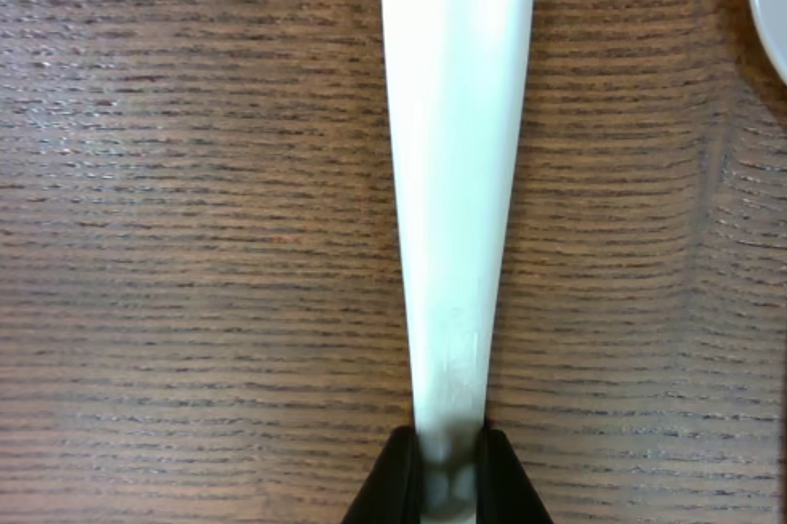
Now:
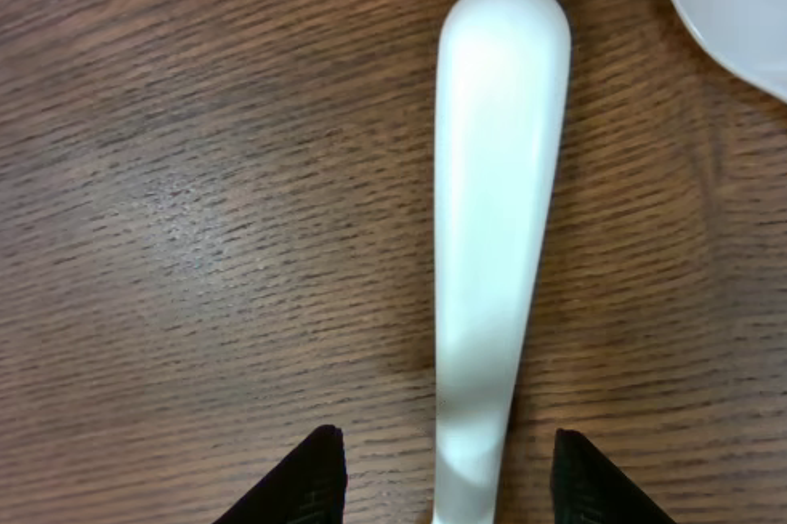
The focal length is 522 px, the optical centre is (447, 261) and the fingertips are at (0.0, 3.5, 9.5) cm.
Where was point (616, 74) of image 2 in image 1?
[656, 35]
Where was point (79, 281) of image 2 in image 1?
out of view
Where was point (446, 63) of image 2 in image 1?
out of view
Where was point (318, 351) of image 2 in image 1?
[213, 263]
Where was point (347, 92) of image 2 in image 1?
out of view
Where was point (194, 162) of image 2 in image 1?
out of view
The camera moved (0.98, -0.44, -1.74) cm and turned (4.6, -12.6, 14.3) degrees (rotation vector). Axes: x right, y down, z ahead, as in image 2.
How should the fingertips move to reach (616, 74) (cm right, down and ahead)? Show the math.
In image 1: (656, 35)
Lens distortion: small
With the camera's turn undone = (656, 35) rotated by (-4.6, 12.6, -14.3) degrees = (727, 0)
Shift in x = 727 - 616 = 111 px
Pixels from centre = 727 - 447 = 280 px
Depth = (focal length * move right - pixels from centre * move ahead) / shift = (522 * 0.98 - 280 * (-1.74)) / 111 = (511.56 - (-487.2)) / 111 = 998.76 / 111 = 9.0 cm
Right of the camera = (x - centre x) * depth / focal length = (616 - 447) * 9.0 / 522 = 2.9 cm
Down from the camera = (y - centre y) * depth / focal length = (74 - 261) * 9.0 / 522 = -3.2 cm
From the fingertips = (right, down, depth) - fingertips = (2.9, -3.2, 9.0) - (0.0, 3.5, 9.5) = (2.9, -6.7, -0.5) cm
Would the fingertips close on that exact spot? no
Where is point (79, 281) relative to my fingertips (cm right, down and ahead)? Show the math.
In image 1: out of view, so can't triangulate
Estimated depth: about 11.6 cm
Right of the camera = (x - centre x) * depth / focal length = (79 - 447) * 11.6 / 522 = -8.2 cm
Down from the camera = (y - centre y) * depth / focal length = (281 - 261) * 11.6 / 522 = 0.4 cm
From the fingertips = (right, down, depth) - fingertips = (-8.2, 0.4, 11.6) - (0.0, 3.5, 9.5) = (-8.2, -3.1, 2.1) cm
Would the fingertips close on that exact spot? no
